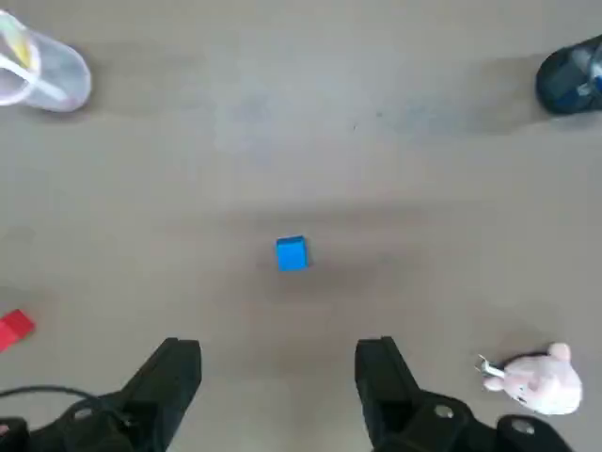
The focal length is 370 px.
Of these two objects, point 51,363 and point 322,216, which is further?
point 51,363

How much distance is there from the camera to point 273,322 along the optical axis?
1.709 feet

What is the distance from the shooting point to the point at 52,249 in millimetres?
499

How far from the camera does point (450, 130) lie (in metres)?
0.47

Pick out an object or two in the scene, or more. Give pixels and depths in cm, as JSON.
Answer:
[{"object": "pink plush toy", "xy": [538, 379], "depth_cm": 47.8}]

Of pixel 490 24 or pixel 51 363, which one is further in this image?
pixel 51 363

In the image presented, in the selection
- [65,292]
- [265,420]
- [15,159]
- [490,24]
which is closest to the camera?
[490,24]

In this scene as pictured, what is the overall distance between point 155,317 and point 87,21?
39.2 centimetres

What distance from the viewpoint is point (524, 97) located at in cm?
45.9

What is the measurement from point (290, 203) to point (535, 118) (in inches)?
13.20

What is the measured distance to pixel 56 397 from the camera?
21.54 inches

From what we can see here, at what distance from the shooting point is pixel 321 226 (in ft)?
1.61

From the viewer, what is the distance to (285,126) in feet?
1.53

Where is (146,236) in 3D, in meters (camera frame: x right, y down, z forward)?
(-0.215, 0.009, 0.495)

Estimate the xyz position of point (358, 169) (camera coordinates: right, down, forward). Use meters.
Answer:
(0.072, -0.078, 0.477)

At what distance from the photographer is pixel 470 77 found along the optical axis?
0.45m

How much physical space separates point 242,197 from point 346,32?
0.798 ft

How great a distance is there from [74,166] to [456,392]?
2.064 feet
